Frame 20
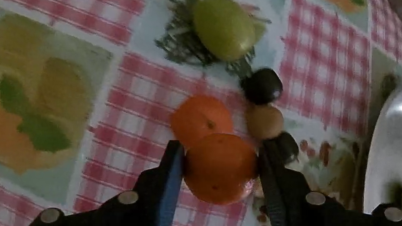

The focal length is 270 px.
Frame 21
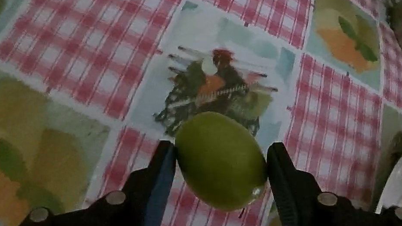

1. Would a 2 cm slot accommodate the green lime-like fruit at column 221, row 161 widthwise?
No.
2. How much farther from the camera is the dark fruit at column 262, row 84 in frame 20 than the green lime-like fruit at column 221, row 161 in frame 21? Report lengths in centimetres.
8.3 cm.
